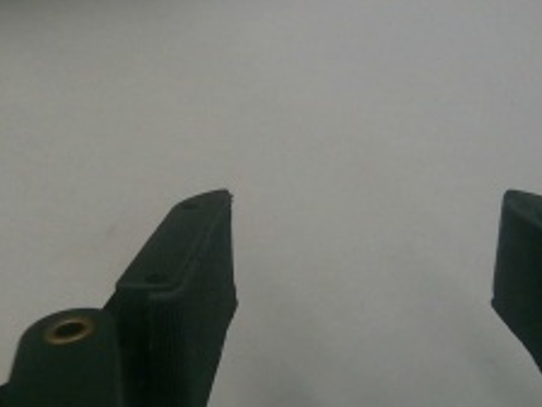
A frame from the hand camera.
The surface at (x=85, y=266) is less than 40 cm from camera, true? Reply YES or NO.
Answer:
YES
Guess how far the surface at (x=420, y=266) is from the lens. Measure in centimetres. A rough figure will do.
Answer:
approximately 17 cm
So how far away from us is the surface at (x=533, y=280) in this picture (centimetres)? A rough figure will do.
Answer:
approximately 9 cm
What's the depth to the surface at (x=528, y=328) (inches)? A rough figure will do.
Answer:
approximately 3 in
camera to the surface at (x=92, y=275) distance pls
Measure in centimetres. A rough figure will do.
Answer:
approximately 17 cm
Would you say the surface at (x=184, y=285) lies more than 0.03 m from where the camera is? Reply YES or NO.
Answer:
YES
